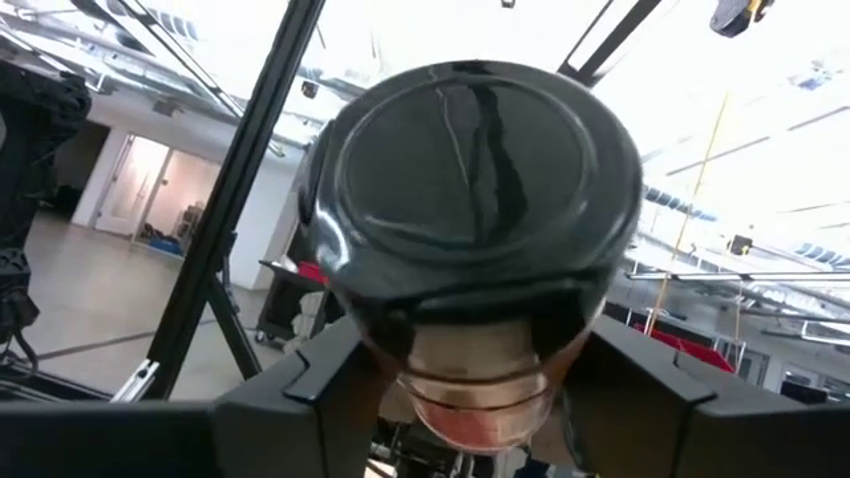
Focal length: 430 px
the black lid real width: 51 mm
